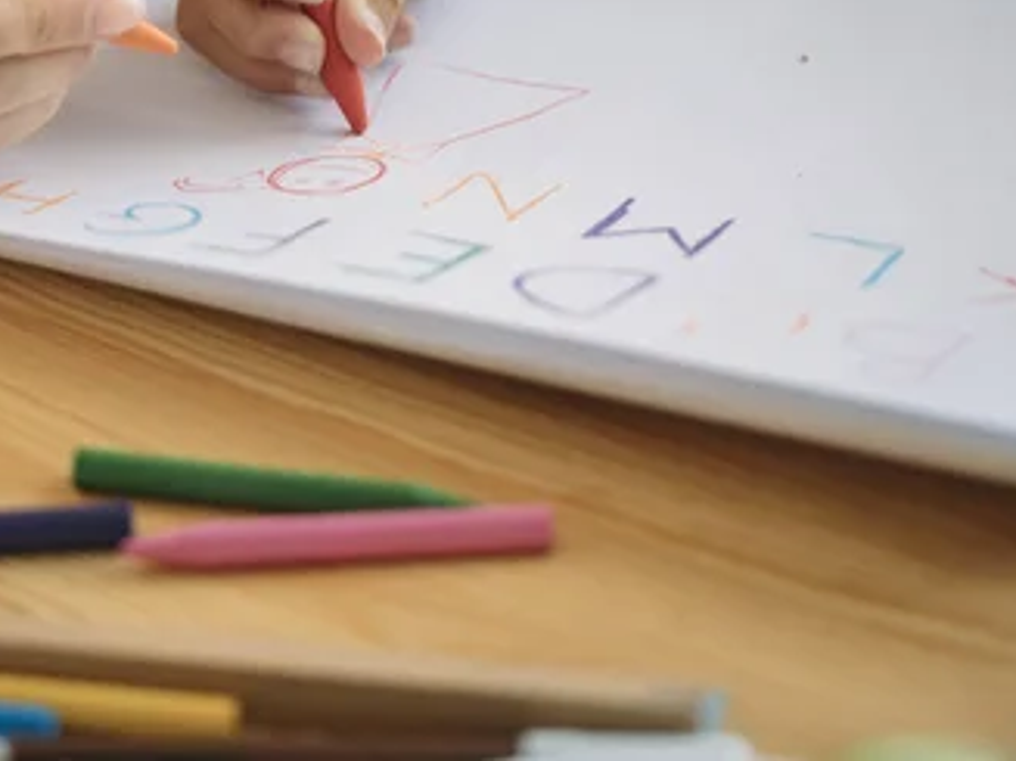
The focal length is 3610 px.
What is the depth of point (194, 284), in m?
0.97
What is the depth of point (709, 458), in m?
0.92
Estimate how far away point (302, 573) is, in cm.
87.5
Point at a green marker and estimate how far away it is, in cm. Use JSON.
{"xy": [243, 486], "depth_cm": 89.4}
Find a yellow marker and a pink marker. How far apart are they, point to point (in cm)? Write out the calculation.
Yellow marker: at (54, 694), depth ≈ 82.6 cm
Pink marker: at (352, 538), depth ≈ 87.5 cm
Difference in the image plane ≈ 7.5 cm
Depth difference = 87.5 − 82.6 = 4.9 cm
Straight-line distance = √(difference in the image plane² + depth difference²) = √(7.5² + 4.9²) = 9.0 cm
